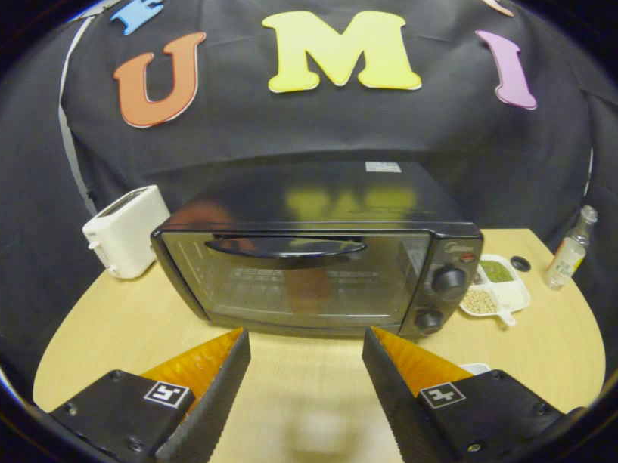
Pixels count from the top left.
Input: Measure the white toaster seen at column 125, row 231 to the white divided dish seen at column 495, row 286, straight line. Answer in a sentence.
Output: The estimated distance from the white divided dish seen at column 495, row 286 to the white toaster seen at column 125, row 231 is 0.721 meters.
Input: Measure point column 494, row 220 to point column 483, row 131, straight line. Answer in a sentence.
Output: The estimated distance from point column 483, row 131 to point column 494, row 220 is 0.311 meters.
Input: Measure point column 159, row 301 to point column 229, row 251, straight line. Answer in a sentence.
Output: The estimated distance from point column 229, row 251 to point column 159, row 301 is 0.310 meters.
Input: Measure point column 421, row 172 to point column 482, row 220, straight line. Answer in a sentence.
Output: The estimated distance from point column 482, row 220 to point column 421, row 172 is 0.446 meters.
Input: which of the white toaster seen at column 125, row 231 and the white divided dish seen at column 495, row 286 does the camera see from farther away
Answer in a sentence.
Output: From the camera's viewpoint, the farther of the white toaster seen at column 125, row 231 and the white divided dish seen at column 495, row 286 is the white toaster.
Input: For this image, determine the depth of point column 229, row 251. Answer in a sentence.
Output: The camera is separated from point column 229, row 251 by 0.199 meters.
